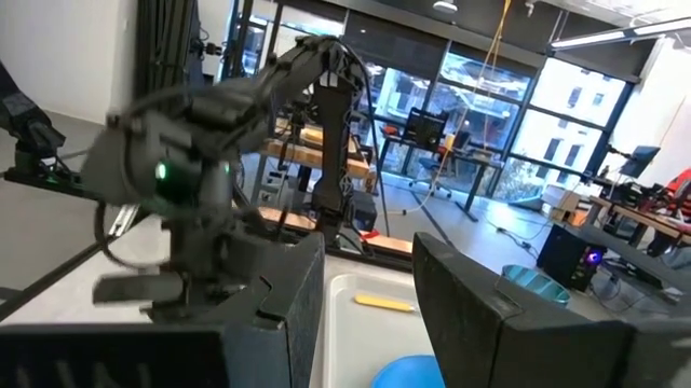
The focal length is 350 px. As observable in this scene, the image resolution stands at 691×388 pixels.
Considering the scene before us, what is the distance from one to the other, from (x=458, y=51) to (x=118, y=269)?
14.898ft

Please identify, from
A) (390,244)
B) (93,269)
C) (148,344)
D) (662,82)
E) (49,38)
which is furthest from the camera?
(662,82)

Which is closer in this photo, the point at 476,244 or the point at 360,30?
the point at 476,244

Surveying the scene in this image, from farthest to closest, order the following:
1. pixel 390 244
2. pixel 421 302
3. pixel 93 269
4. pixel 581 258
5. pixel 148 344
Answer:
pixel 581 258 > pixel 390 244 > pixel 93 269 > pixel 421 302 > pixel 148 344

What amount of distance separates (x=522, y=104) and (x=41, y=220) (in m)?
4.933

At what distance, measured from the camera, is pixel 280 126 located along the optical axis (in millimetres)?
1962

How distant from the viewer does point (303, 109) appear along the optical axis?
6.031 feet

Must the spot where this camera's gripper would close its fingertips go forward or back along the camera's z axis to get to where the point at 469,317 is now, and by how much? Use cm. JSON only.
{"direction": "back", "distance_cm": 4.0}

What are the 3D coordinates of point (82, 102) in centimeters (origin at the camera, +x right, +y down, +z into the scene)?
(-265.6, -91.2, 356.6)

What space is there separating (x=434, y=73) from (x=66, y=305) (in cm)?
449.0

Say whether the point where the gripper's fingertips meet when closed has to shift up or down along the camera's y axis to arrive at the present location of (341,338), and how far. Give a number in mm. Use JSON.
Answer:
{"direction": "down", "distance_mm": 193}

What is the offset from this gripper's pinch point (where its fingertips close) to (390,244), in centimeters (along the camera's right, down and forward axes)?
(10.3, 10.6, 74.1)

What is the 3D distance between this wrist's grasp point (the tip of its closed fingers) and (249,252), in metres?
0.236

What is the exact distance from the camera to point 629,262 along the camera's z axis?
114.66 inches

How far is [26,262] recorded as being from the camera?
48.6 cm

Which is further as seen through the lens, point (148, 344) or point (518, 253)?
point (518, 253)

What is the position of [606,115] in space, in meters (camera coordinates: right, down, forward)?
(3.425, -0.994, 4.541)

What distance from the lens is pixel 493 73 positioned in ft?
14.353

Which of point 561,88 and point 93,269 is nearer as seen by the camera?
point 93,269

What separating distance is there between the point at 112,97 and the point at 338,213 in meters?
3.791

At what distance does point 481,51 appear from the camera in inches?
168.93

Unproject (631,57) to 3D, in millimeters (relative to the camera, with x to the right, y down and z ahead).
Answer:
(3580, -1673, 4337)

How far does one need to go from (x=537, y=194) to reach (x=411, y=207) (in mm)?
2089

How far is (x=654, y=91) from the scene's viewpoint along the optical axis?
417.1cm

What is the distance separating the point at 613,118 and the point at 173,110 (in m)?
5.649

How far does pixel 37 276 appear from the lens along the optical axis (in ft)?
1.528

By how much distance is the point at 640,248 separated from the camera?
333.2cm
